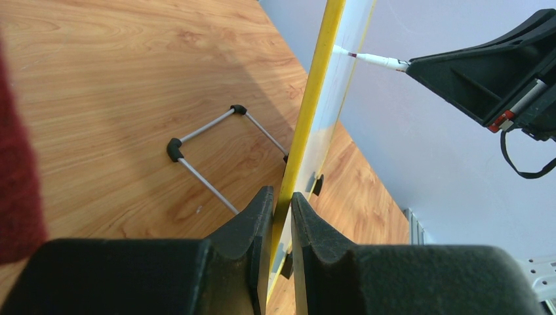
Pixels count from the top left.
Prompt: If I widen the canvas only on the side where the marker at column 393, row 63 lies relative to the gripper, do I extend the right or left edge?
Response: Right

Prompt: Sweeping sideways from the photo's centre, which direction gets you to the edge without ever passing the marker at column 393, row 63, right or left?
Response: Left

